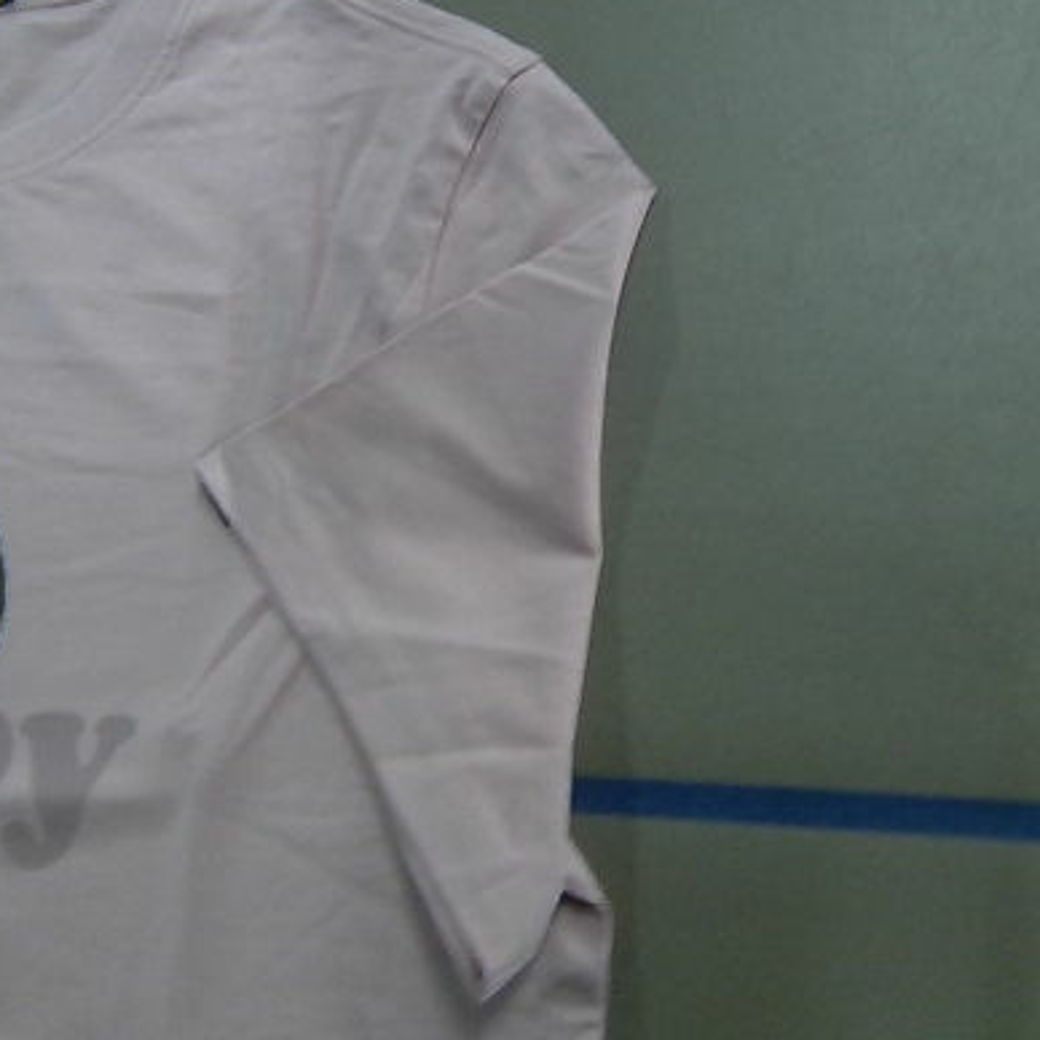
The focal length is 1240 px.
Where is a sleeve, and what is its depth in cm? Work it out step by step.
Pixel: (411, 510)
Opposite edges: (222, 510), (599, 540)
Span in the image = √((599 − 222)² + (540 − 510)²) = 378 px
Real span ≈ 11.4 cm
Depth = focal length × real span ÷ span in the image = 1240 × 11.4 ÷ 378 = 37.4 cm
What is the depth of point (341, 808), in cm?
34.0
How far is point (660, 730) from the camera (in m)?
0.336
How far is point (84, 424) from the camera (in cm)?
38.7
